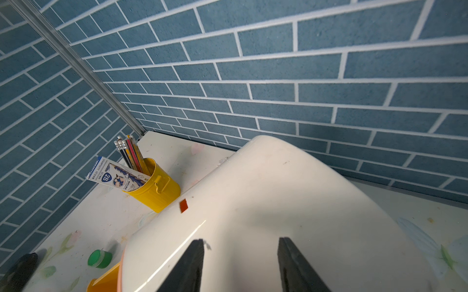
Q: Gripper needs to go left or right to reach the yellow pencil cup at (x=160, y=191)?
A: My answer: left.
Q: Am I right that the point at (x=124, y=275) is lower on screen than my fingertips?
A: Yes.
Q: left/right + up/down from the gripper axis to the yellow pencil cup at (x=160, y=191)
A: Move 19.0 cm to the left and 17.3 cm down.
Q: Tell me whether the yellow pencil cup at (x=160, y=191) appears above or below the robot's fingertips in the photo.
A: In the photo, the yellow pencil cup at (x=160, y=191) is above the robot's fingertips.
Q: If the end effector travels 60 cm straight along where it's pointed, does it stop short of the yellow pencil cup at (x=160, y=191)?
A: No.
